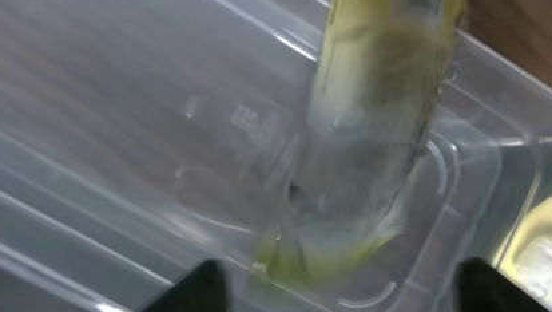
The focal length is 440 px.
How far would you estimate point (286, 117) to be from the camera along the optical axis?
9.44 inches

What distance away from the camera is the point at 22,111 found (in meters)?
0.239

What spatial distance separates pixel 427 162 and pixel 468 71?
6.2 centimetres

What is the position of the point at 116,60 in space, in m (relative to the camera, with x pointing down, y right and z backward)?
(-0.051, -0.083, -0.241)

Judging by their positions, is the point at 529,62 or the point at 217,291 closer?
the point at 217,291

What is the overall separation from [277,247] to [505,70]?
0.171 metres

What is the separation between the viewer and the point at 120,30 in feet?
0.793

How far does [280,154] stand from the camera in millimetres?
239

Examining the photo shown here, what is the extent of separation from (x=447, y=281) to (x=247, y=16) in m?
0.185

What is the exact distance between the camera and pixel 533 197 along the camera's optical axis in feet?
0.781

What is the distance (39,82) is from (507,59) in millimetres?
263

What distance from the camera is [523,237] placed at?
22.3 centimetres

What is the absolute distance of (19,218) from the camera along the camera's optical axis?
0.236 metres

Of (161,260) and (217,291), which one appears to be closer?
(217,291)

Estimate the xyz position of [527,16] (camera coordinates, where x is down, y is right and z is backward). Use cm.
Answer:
(-8.7, 15.7, -24.8)

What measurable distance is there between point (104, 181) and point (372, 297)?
0.500 ft

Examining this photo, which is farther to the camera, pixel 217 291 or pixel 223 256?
pixel 223 256

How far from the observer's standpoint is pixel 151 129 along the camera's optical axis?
0.784 feet

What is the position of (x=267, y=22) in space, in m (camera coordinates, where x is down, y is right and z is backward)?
(-0.075, -0.004, -0.243)

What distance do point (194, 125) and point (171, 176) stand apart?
0.095ft

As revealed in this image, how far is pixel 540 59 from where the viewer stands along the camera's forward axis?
24.6 cm
